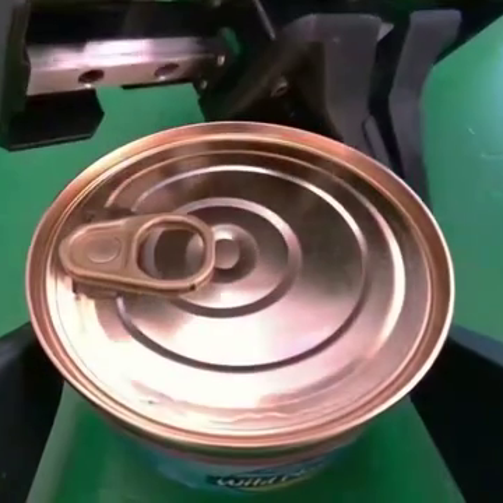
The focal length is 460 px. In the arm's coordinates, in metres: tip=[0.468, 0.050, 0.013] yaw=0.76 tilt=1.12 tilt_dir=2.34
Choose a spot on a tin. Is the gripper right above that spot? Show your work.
Tin: at (239, 285)
Spot straight below the gripper: (240, 330)
Offset right in the image ≈ -0.002 m
Offset up in the image ≈ -0.005 m, after correcting for the viewing angle (in raw pixels, the point is above the landing spot)
Image right, in the arm's axes = (cos(yaw), sin(yaw)) = (cos(0.76), sin(0.76)) = (0.725, 0.689)
Image up, in the arm's axes = (-sin(yaw), cos(yaw)) = (-0.689, 0.725)
Move = offset right × image right + offset up × image up = -0.002 × (0.725, 0.689) + (-0.005) × (-0.689, 0.725) = (0.002, -0.005) m
Goal = tip + move = (0.468, 0.050) + (0.002, -0.005) = (0.470, 0.045) m
Distance to move = √(0.002² + (-0.005)²) = 0.005 m
Lined up (within 0.02 m)? 0.005 < 0.02, so yes
